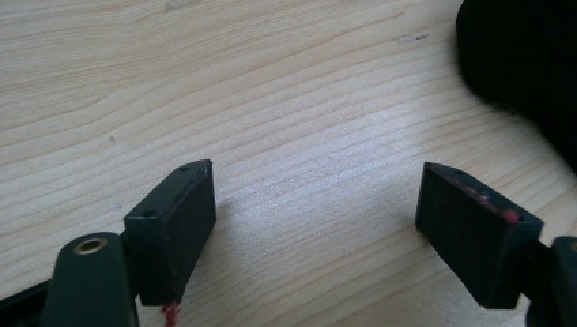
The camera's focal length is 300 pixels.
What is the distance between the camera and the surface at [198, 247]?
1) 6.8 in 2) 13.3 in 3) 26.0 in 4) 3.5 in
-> 4)
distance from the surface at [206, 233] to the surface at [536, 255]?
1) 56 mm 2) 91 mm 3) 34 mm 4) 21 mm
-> 2)
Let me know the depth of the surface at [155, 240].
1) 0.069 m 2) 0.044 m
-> 1)
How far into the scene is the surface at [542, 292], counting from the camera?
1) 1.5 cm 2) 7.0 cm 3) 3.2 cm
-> 2)
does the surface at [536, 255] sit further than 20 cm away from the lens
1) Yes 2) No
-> 2)
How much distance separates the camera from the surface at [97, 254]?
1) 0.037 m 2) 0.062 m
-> 2)
